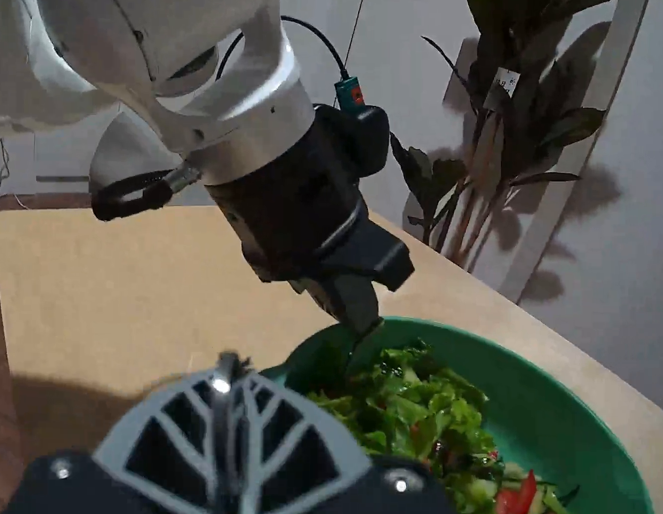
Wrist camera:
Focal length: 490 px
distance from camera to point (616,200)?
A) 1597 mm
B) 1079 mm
A)
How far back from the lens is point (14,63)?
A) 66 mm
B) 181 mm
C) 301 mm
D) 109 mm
B)
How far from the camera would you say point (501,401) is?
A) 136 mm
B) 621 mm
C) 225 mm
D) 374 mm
D)
